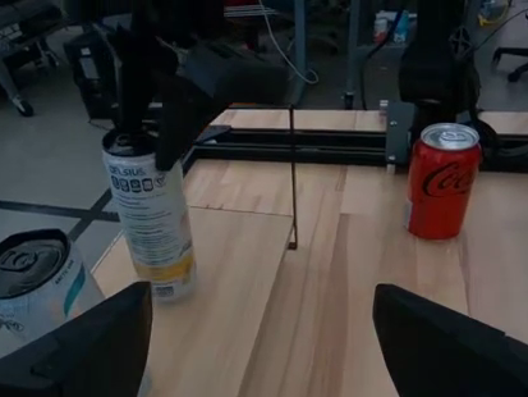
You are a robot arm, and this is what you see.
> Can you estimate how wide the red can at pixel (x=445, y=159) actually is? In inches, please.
2.5 inches.
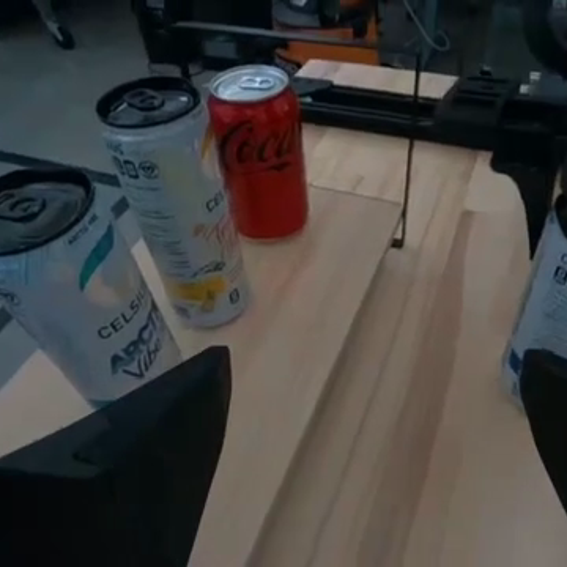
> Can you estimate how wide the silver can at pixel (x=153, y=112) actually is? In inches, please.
2.0 inches.
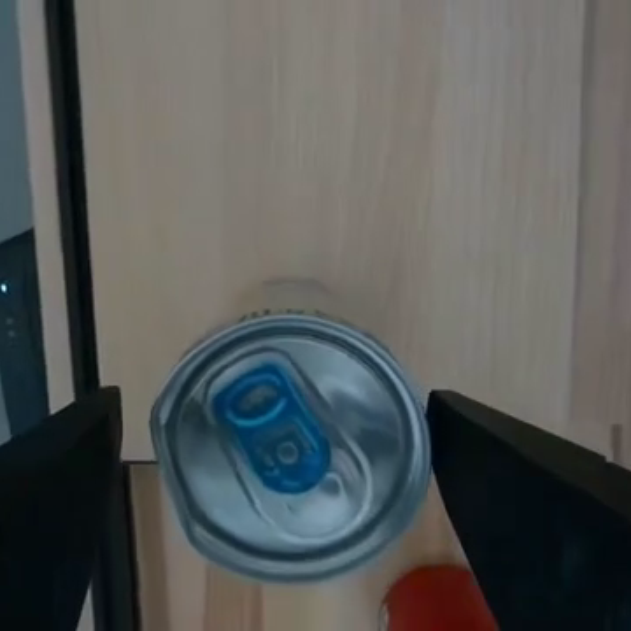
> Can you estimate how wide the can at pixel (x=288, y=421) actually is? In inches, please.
2.0 inches.
